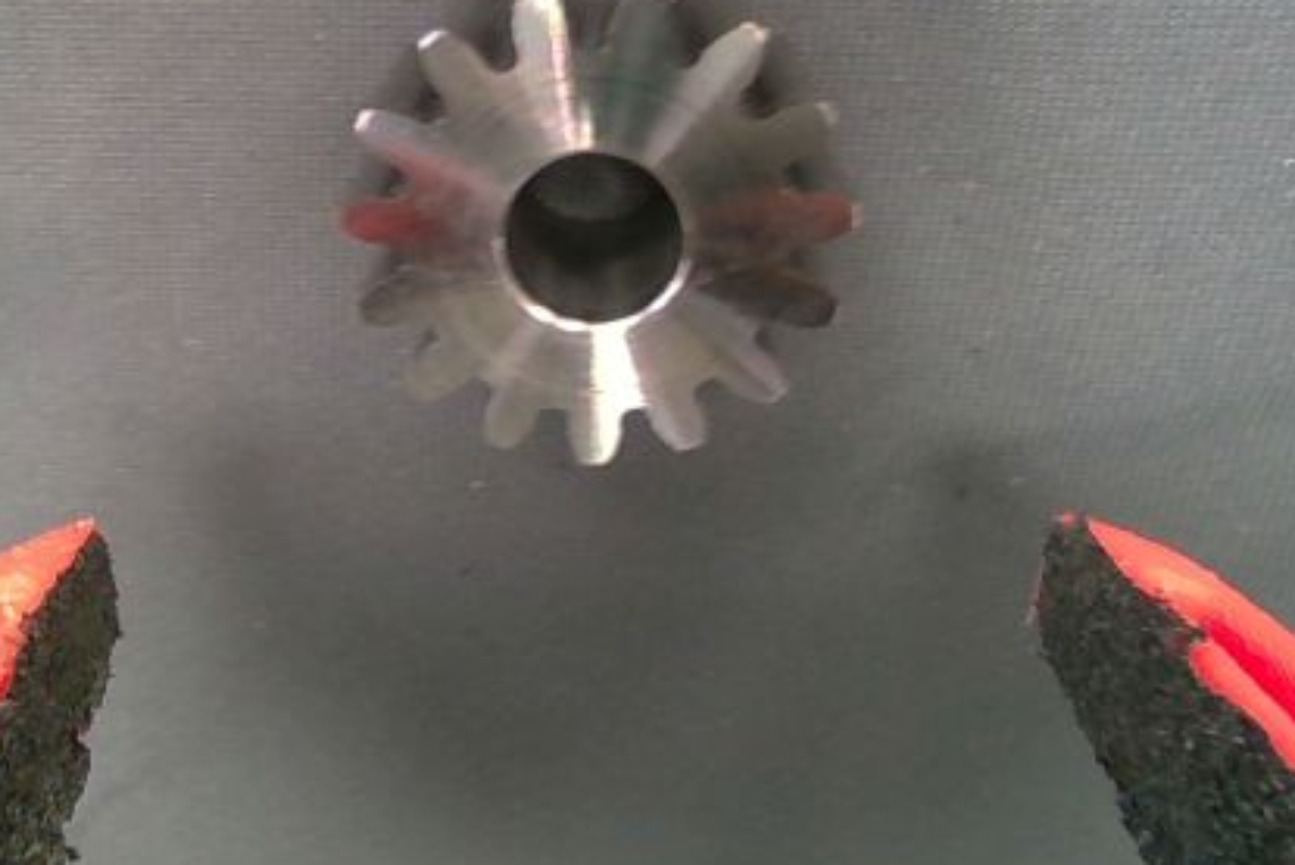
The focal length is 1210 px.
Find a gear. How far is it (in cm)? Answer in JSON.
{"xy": [597, 232], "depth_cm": 10.9}
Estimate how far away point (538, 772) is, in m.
0.154
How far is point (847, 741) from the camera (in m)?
0.147
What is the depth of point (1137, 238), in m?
0.119
